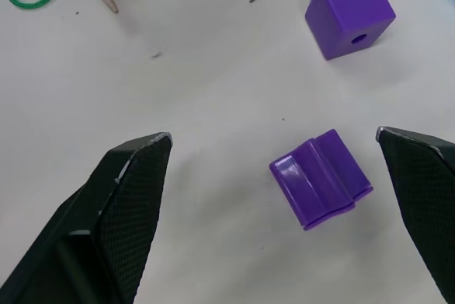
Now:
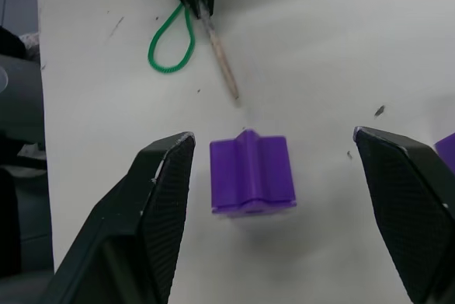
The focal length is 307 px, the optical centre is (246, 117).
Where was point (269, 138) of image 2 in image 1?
moved
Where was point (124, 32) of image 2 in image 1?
out of view
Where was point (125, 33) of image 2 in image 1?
out of view
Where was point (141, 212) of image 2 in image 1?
on the gripper
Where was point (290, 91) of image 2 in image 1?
[165, 4]
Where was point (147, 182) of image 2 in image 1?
on the gripper
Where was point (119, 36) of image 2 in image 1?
out of view
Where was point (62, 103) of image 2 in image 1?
out of view
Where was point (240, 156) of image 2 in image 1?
moved
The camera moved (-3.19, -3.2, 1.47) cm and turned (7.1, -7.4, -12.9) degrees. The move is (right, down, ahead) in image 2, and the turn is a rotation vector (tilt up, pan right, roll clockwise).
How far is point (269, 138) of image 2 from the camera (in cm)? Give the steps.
In image 1: it moved, so can't triangulate
Depth: about 12.2 cm
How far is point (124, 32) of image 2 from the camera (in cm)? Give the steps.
In image 1: out of view, so can't triangulate
Depth: about 17.7 cm
